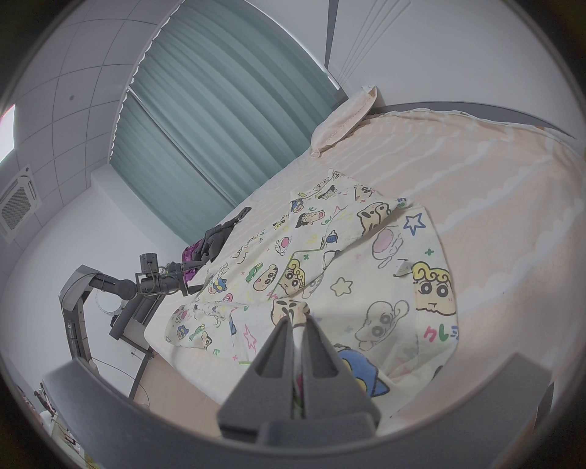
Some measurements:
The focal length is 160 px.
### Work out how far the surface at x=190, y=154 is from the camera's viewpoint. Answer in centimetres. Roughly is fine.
164 cm

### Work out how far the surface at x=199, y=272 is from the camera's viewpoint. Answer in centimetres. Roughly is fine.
71 cm

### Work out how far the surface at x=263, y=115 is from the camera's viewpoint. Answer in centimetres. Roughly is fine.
132 cm

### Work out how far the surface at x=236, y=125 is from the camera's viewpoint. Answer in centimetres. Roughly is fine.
140 cm

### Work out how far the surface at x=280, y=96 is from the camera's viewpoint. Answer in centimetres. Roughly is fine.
120 cm

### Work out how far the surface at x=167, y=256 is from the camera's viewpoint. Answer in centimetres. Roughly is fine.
236 cm

